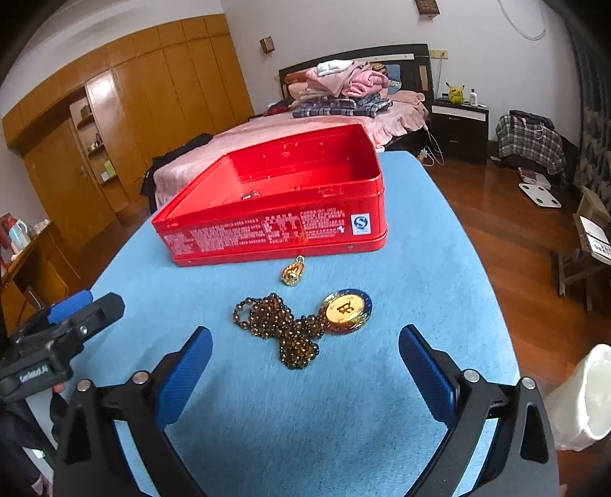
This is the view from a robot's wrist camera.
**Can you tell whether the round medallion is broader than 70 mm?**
No

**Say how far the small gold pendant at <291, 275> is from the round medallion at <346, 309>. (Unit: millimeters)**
57

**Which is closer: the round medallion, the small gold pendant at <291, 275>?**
round medallion

